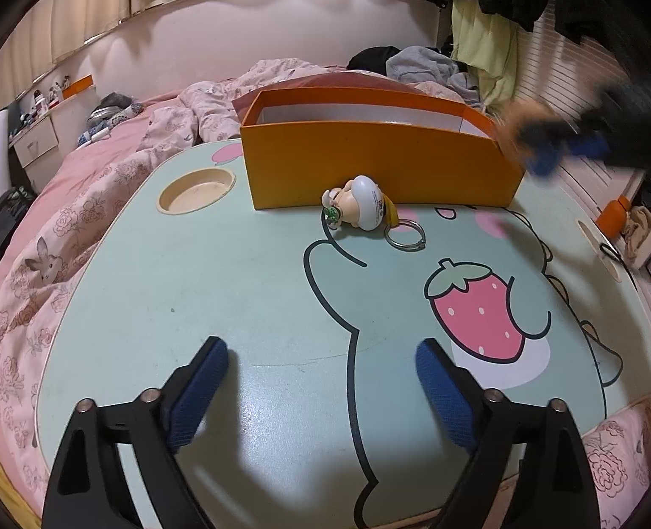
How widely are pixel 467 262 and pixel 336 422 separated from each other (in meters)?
0.13

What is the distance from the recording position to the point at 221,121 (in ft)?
1.60

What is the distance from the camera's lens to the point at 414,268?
152 mm

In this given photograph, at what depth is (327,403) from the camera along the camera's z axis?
10.1cm

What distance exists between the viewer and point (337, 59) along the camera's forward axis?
0.99 meters

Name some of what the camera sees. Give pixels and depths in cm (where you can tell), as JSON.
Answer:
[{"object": "orange box", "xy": [377, 169], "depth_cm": 17.0}, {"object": "mint-green lap table", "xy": [237, 292], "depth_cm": 13.8}, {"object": "metal ring", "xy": [406, 237]}, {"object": "small figure keychain", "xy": [357, 204], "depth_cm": 15.4}, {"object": "orange bottle", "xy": [614, 213]}]

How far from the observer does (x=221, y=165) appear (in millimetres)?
240

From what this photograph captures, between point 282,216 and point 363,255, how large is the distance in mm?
66

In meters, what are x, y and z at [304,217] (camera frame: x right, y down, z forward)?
(-0.014, -0.033, 0.183)

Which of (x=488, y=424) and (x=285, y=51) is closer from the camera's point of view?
(x=488, y=424)

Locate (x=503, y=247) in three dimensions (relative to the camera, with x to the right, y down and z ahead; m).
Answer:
(0.140, -0.014, 0.170)

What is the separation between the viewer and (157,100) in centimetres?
91.4

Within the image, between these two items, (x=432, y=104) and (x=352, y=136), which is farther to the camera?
(x=432, y=104)

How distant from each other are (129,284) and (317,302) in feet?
0.41

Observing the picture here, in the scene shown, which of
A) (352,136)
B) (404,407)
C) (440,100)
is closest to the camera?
(404,407)

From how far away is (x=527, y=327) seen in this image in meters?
0.12

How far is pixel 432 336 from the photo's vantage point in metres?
0.12

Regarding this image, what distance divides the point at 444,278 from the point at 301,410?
0.364 feet
